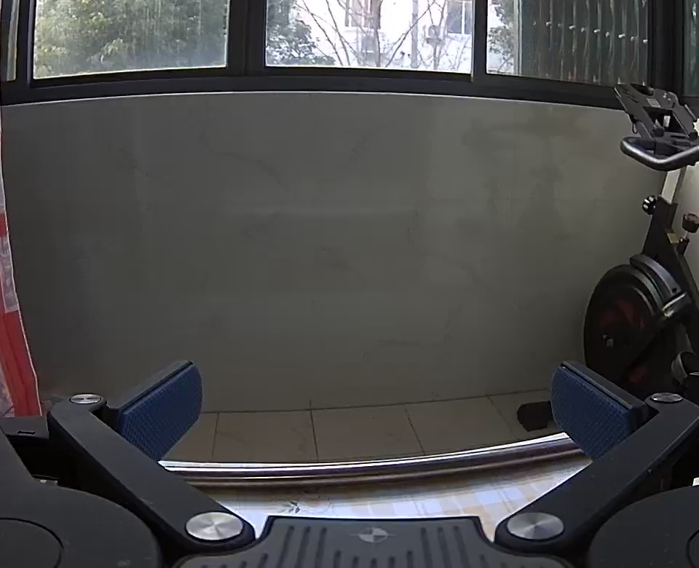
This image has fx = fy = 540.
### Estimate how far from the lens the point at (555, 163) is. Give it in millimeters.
The distance from the camera to the point at (555, 163) is 1583mm.

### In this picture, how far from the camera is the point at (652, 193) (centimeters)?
Along the camera's viewing axis, the point at (652, 193) is 163.8cm out.

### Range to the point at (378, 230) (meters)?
The distance between the lens and the point at (378, 230) is 1.585m.

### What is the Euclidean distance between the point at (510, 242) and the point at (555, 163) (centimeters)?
The 3D distance between the point at (510, 242) and the point at (555, 163) comes to 28.9cm.

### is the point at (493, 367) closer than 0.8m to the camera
No

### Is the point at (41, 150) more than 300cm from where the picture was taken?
No

